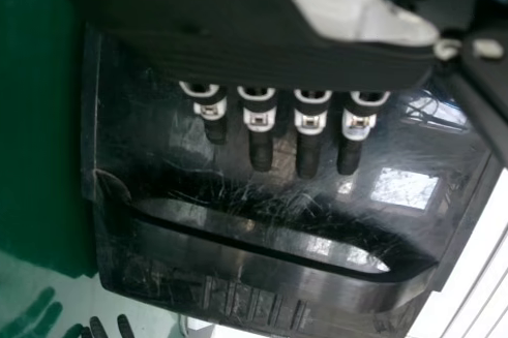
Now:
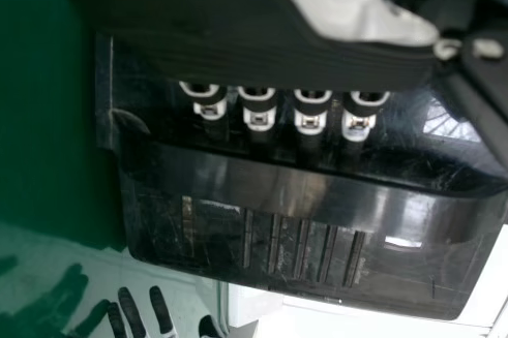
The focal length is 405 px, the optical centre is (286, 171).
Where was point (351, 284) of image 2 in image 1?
[297, 328]
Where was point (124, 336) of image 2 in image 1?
out of view
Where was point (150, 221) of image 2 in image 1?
[121, 263]
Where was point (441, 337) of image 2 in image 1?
out of view
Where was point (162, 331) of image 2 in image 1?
out of view
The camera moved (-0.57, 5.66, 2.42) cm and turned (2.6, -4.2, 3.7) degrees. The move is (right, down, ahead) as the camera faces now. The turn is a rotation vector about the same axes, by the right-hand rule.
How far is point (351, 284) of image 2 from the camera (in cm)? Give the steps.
In image 1: (297, 328)
Lens distortion: too large to triangulate
Depth ≈ 26.9 cm
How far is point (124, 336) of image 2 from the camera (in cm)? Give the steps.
In image 1: out of view, so can't triangulate
Depth ≈ 27.1 cm
